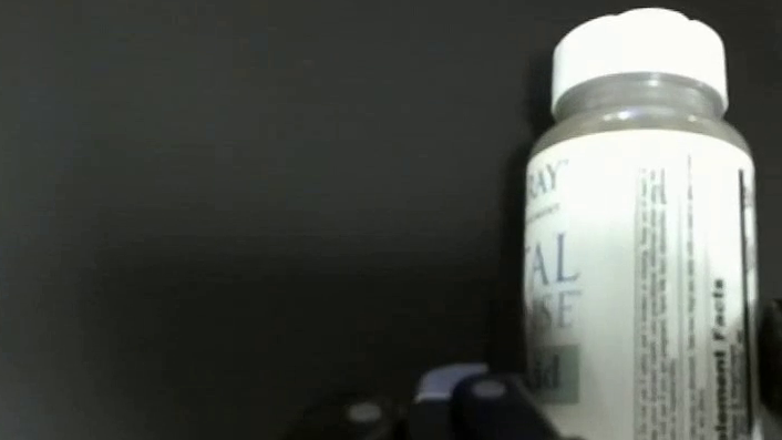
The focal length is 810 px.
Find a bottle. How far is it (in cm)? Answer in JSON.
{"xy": [638, 208], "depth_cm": 15.7}
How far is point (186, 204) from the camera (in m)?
0.187
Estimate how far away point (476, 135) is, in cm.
20.4
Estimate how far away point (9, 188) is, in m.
0.181
